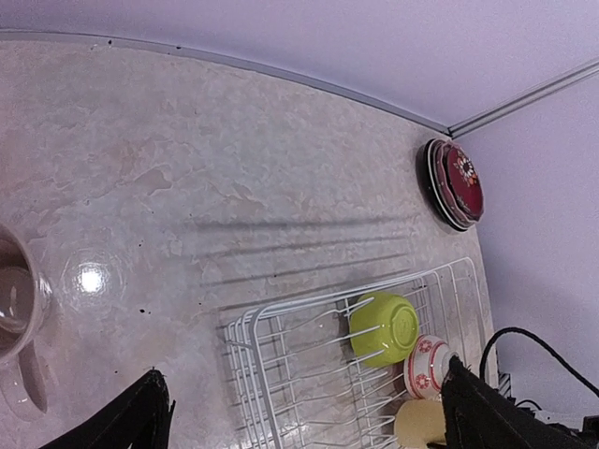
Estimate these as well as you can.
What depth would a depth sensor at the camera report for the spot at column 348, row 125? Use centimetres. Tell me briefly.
Maybe 56.8cm.
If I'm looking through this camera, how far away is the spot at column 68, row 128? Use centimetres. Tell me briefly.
Looks like 29.2cm.
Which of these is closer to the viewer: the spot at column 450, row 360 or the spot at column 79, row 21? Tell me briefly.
The closer one is the spot at column 79, row 21.
